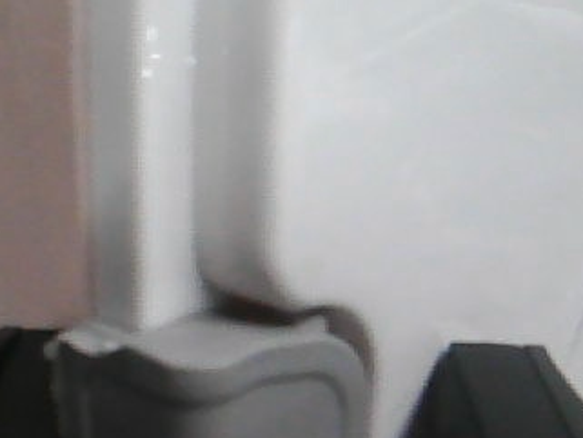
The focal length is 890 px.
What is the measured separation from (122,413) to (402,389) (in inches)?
1.54

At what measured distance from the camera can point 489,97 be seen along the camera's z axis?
11.0 centimetres

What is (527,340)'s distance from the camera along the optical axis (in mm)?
142

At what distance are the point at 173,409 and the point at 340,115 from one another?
0.03 metres

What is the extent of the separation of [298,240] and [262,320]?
1.0cm

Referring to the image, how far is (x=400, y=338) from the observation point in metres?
0.11

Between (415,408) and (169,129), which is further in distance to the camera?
(415,408)

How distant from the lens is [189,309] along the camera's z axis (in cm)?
9.4

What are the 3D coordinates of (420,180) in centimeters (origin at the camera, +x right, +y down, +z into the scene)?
(1.5, -0.5, 10.5)

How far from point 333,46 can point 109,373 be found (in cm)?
3.9

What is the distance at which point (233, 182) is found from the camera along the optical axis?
0.09m

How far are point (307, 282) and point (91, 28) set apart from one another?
0.03 metres

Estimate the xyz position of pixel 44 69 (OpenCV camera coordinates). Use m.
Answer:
(-0.025, -0.015, 0.088)

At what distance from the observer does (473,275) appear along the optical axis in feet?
0.40

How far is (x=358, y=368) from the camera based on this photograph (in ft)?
0.33

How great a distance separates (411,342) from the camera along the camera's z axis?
111 mm

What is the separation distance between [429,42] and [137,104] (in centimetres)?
3.4

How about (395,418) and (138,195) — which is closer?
(138,195)

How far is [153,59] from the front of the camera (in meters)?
0.08

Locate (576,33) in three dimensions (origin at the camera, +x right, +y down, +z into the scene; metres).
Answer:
(0.038, -0.025, 0.122)

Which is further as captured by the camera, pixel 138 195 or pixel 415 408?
pixel 415 408
